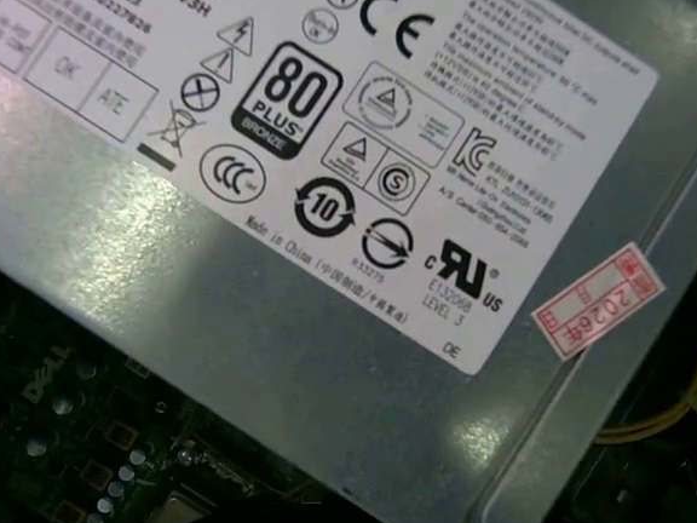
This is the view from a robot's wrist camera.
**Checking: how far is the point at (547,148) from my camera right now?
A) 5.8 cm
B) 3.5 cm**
A

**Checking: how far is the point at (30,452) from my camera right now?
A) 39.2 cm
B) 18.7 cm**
B

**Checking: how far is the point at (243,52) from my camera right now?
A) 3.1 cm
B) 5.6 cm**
B

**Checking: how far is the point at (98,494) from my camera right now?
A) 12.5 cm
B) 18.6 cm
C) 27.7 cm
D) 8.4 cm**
B

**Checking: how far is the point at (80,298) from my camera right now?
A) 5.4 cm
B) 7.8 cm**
A

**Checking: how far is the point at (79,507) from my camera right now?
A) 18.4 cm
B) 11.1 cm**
A

